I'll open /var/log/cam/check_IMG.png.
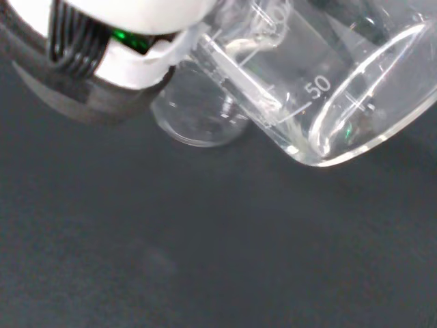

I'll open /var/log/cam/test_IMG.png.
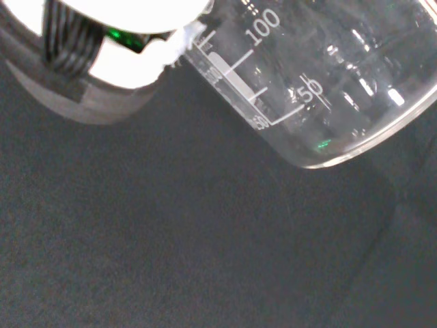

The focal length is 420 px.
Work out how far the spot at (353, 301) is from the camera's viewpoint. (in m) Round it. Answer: 0.32 metres.
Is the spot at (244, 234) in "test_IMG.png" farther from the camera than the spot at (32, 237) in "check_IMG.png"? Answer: Yes.
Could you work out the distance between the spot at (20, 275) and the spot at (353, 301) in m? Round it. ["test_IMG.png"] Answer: 0.23 metres.
